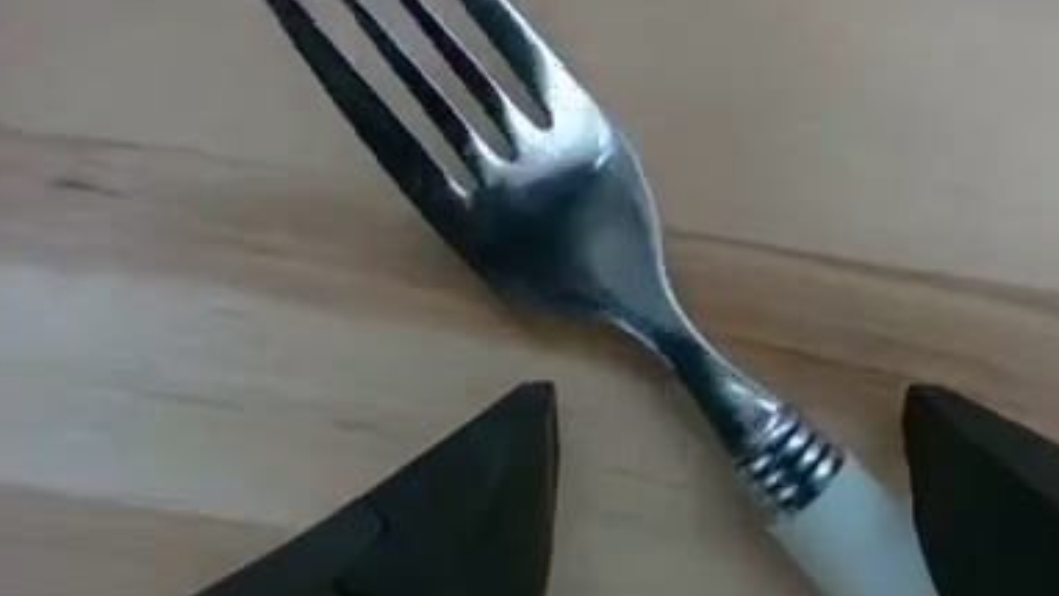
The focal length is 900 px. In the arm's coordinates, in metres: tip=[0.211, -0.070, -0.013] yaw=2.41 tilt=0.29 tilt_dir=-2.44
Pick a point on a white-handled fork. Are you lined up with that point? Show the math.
White-handled fork: pixel (591, 239)
Where the gripper would land: (734, 419)
Offset right in the image ≈ -0.017 m
Offset up in the image ≈ 0.022 m
Image right, in the arm's axes = (cos(yaw), sin(yaw)) = (cos(2.41), sin(2.41)) = (-0.744, 0.668)
Image up, in the arm's axes = (-sin(yaw), cos(yaw)) = (-0.668, -0.744)
Move = offset right * image right + offset up * image up = -0.017 * (-0.744, 0.668) + 0.022 * (-0.668, -0.744) = (-0.002, -0.028) m
Target = tip + move = (0.211, -0.070) + (-0.002, -0.028) = (0.209, -0.098) m
Length of the move = sqrt((-0.002)^2 + (-0.028)^2) = 0.028 m
Lined up (within 0.02 m)? 0.028 >= 0.02, so no
